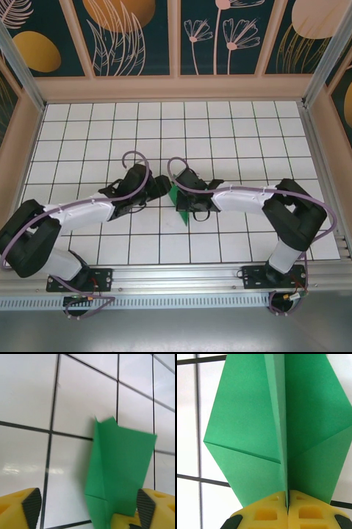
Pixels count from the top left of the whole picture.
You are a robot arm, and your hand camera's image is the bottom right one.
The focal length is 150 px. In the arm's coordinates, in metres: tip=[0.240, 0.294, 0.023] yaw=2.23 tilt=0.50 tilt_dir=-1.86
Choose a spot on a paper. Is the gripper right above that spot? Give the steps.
Paper: pixel (247, 428)
Spot straight below the gripper: (293, 491)
Gap right in the image ≈ -0.025 m
Gap up in the image ≈ 0.045 m
Image right, in the arm's axes = (cos(yaw), sin(yaw)) = (cos(2.23), sin(2.23)) = (-0.612, 0.790)
Image up, in the arm's axes = (-sin(yaw), cos(yaw)) = (-0.790, -0.612)
Move = gap right × image right + gap up × image up = -0.025 × (-0.612, 0.790) + 0.045 × (-0.790, -0.612) = (-0.020, -0.047) m
New position = tip + move = (0.240, 0.294) + (-0.020, -0.047) = (0.220, 0.247) m
Length of the move = √((-0.020)² + (-0.047)²) = 0.051 m
Lined up (within 0.02 m)? 0.051 ≥ 0.02, so no
